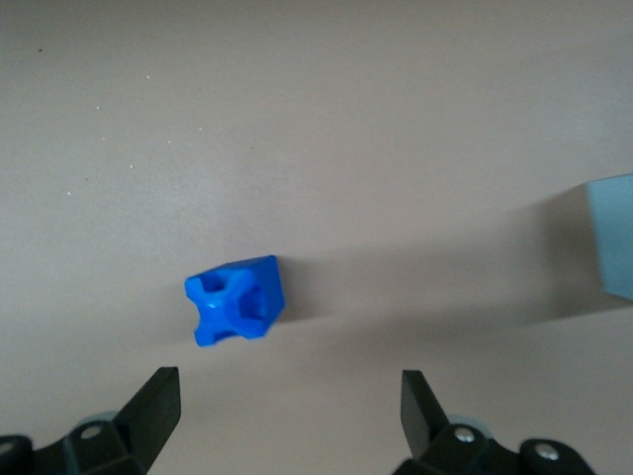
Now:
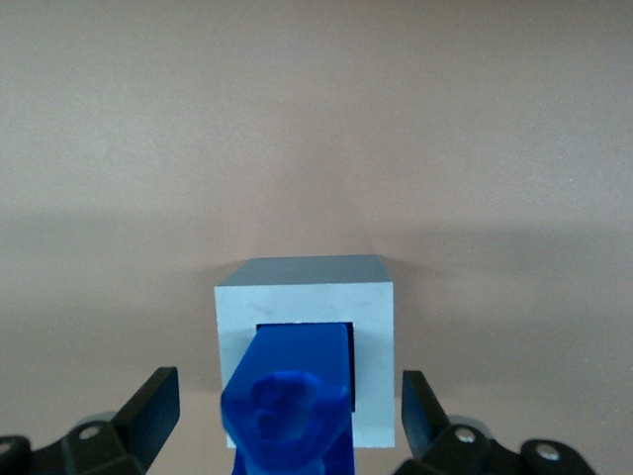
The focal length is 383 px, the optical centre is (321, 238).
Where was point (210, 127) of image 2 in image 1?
[527, 80]
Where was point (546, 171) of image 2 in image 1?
out of view
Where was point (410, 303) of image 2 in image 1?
out of view
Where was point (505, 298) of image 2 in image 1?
out of view
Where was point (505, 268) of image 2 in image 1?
out of view
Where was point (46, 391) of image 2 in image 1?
[414, 347]
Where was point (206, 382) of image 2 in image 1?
[561, 305]
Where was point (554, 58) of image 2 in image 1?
out of view
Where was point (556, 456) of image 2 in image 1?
on the gripper
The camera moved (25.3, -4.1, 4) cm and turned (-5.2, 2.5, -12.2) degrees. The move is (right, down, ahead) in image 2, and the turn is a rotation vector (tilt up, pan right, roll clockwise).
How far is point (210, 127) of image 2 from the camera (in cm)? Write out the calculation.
In image 1: (527, 80)
Lens distortion: small
Corrected for the turn = (527, 80) rotated by (5.2, -2.5, 12.2) degrees = (546, 89)
Parallax in x = 546 − 210 = 336 px
Pixels from centre = 546 − 321 = 225 px
Depth = (focal length × move right − pixels from centre × move ahead) / parallax = (383 × 25.3 − 225 × 4) / 336 = (9689.9 − 900) / 336 = 8789.9 / 336 = 26.2 cm
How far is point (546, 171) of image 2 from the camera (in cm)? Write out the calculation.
In image 1: out of view, so can't triangulate
Depth ≈ 25.4 cm
